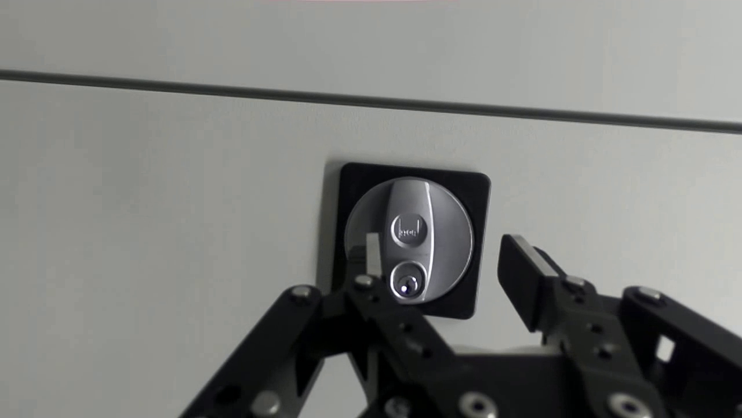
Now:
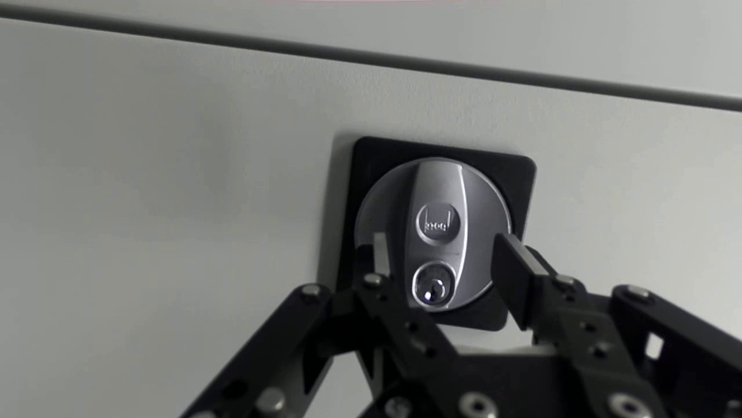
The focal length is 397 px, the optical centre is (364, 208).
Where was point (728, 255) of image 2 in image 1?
[665, 250]
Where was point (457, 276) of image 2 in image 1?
[427, 273]
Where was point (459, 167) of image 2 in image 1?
[426, 184]
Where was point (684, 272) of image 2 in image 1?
[628, 266]
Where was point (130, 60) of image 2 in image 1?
[167, 111]
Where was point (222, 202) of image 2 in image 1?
[239, 219]
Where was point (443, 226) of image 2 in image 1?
[413, 232]
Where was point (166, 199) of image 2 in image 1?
[195, 218]
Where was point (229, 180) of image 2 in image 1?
[244, 201]
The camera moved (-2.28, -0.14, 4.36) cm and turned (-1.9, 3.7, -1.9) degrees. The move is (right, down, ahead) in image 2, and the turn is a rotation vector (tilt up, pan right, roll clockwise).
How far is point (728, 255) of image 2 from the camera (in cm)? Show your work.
Match in image 1: (665, 250)
Lens distortion: small
With the camera's turn undone = (665, 250) rotated by (1.9, -3.7, 1.9) degrees = (624, 244)
Shift in x = 624 - 728 = -104 px
Pixels from centre = 624 - 364 = 260 px
Depth = (focal length * move right - pixels from centre * move ahead) / shift = (397 * (-2.28) - 260 * 4.36) / (-104) = (-905.16 - 1133.6) / (-104) = -2038.76 / (-104) = 19.6 cm
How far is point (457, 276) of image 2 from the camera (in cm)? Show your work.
Match in image 1: (427, 273)
Lens distortion: small
With the camera's turn undone = (427, 273) rotated by (1.9, -3.7, 1.9) degrees = (399, 261)
Shift in x = 399 - 457 = -58 px
Pixels from centre = 399 - 364 = 35 px
Depth = (focal length * move right - pixels from centre * move ahead) / shift = (397 * (-2.28) - 35 * 4.36) / (-58) = (-905.16 - 152.6) / (-58) = -1057.76 / (-58) = 18.2 cm
